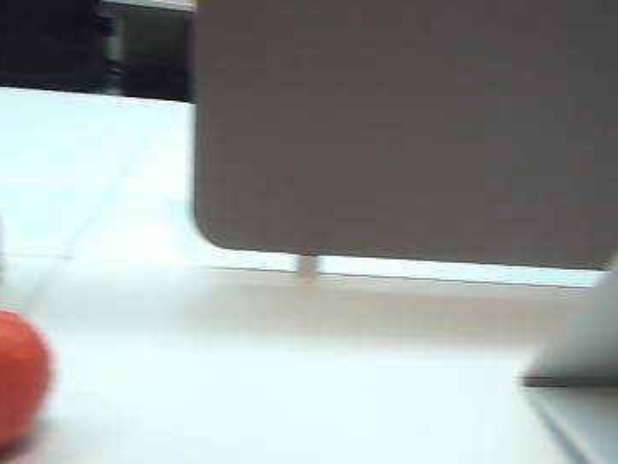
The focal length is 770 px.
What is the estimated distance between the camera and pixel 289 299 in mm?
629

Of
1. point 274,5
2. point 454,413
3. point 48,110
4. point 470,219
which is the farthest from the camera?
point 48,110

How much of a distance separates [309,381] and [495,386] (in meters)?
0.127

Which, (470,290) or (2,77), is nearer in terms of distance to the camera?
(470,290)

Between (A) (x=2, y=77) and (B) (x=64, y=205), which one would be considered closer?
(B) (x=64, y=205)

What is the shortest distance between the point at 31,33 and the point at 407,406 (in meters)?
2.799

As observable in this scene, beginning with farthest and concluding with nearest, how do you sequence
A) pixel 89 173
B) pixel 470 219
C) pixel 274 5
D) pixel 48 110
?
pixel 48 110 > pixel 89 173 > pixel 470 219 > pixel 274 5

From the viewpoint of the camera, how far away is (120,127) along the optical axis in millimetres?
1170

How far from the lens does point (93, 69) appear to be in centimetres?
301.6

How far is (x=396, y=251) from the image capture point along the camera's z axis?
2.189ft

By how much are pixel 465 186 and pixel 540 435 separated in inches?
9.76

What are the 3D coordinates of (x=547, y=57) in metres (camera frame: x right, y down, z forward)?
(0.190, -0.140, 0.610)

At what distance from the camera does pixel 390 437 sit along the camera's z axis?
45.2cm

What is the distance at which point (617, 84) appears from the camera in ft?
2.029

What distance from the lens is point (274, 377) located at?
511 millimetres

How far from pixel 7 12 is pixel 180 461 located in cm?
282.5

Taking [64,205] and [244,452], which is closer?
[244,452]

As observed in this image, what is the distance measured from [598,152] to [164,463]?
0.433 metres

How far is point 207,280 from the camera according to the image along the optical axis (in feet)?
2.155

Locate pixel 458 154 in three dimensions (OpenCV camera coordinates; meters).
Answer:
(0.124, -0.065, 0.637)

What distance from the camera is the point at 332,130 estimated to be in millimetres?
628

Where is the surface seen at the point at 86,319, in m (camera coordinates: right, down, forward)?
(-0.158, 0.063, 0.574)

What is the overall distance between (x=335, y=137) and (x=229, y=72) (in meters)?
0.096
